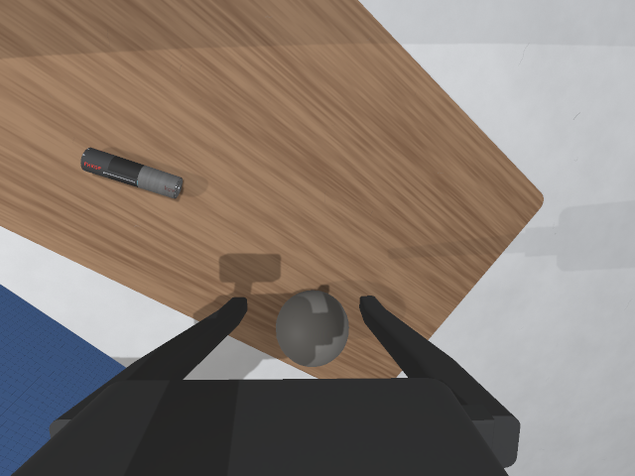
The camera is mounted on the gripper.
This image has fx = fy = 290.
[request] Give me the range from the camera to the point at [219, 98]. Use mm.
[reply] Roughly 225 mm from the viewpoint.
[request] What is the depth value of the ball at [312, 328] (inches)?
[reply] Roughly 9.0 in from the viewpoint.
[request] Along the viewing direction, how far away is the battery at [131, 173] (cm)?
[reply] That's 21.3 cm.
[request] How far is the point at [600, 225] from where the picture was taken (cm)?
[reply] It's roughly 33.1 cm from the lens.
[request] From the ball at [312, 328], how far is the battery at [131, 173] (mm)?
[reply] It's about 182 mm.
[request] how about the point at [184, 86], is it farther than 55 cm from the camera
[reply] Nope.
